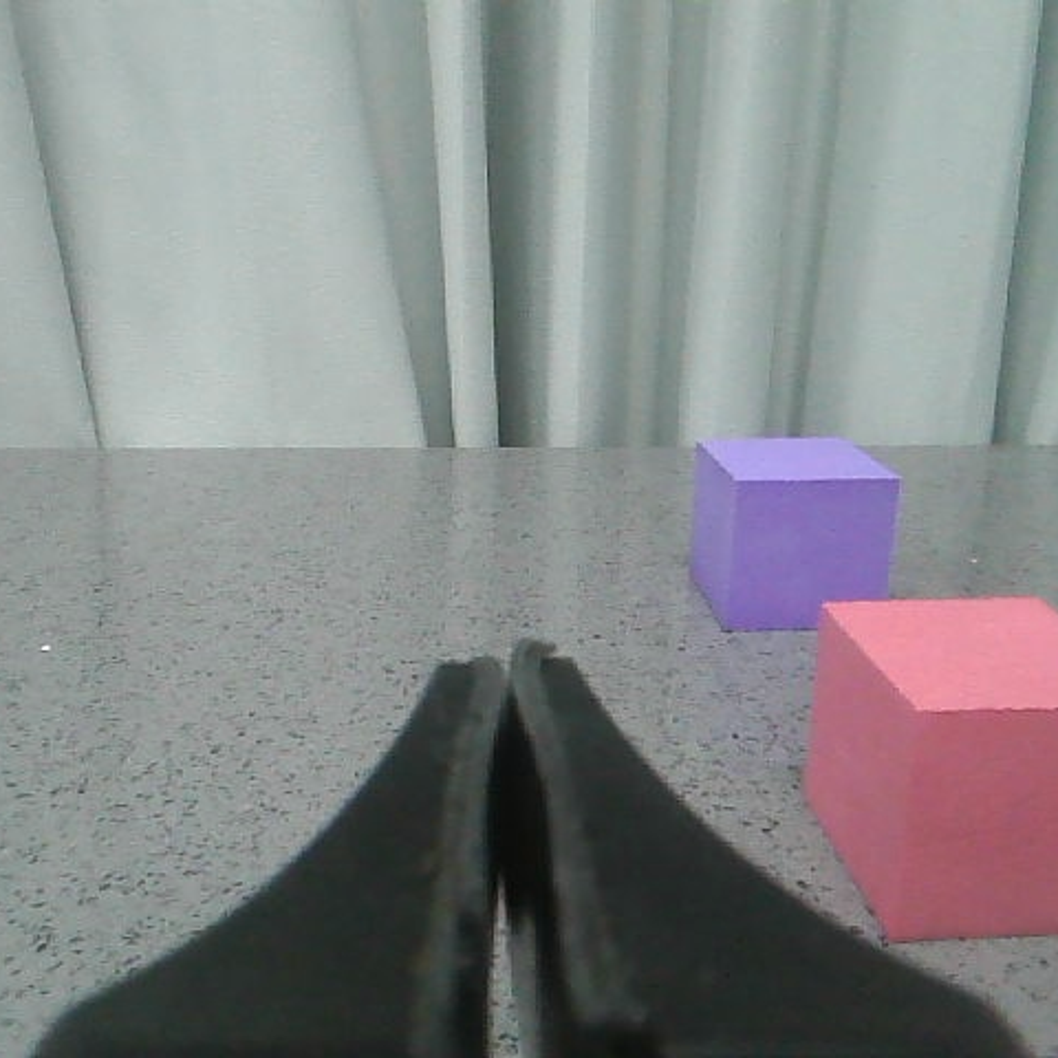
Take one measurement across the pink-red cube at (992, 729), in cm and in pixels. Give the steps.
Real size ~ 8.1 cm
Endpoints: (989, 600), (997, 933)
Apparent size = sqrt((997 - 989)**2 + (933 - 600)**2) = 333 px
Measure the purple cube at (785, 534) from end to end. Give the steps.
Real size ~ 8.0 cm
Endpoints: (693, 534), (893, 534)
Apparent size = 893 - 693 = 200 px
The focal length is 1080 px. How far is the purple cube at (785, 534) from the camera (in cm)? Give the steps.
Depth = focal length * real size / apparent size = 1080 * 8.0 / 200 = 43.2 cm
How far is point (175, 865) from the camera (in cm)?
27.3
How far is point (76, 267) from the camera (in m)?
0.637
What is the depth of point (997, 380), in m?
0.669
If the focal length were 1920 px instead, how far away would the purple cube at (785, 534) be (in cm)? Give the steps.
Depth = focal length * real size / apparent size = 1920 * 8.0 / 200 = 76.8 cm
